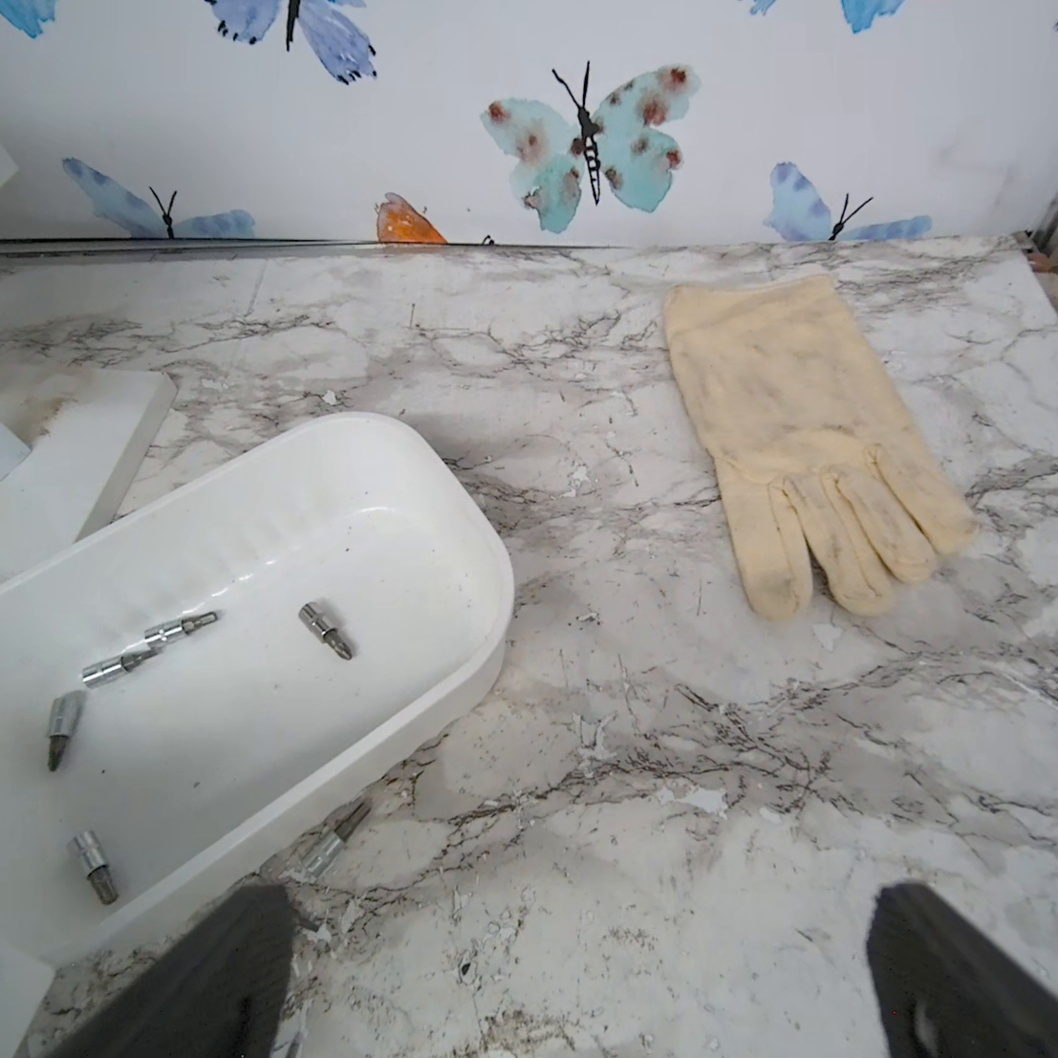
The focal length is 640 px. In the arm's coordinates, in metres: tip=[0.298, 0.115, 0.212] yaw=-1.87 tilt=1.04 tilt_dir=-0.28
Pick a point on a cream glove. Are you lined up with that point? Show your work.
Cream glove: at (830, 476)
Spot straight below the gripper: (581, 983)
Error right in the image ~ 0.147 m
Error up in the image ~ 0.237 m
Image right, in the arm's axes = (cos(yaw), sin(yaw)) = (cos(-1.87), sin(-1.87)) = (-0.295, -0.956)
Image up, in the arm's axes = (-sin(yaw), cos(yaw)) = (0.956, -0.295)
Move = error right * image right + error up * image up = 0.147 * (-0.295, -0.956) + 0.237 * (0.956, -0.295) = (0.183, -0.210) m
Target = tip + move = (0.298, 0.115) + (0.183, -0.210) = (0.481, -0.095) m
Distance to move = sqrt(0.183**2 + (-0.210)**2) = 0.279 m
Lined up (within 0.02 m)? 0.279 >= 0.02, so no
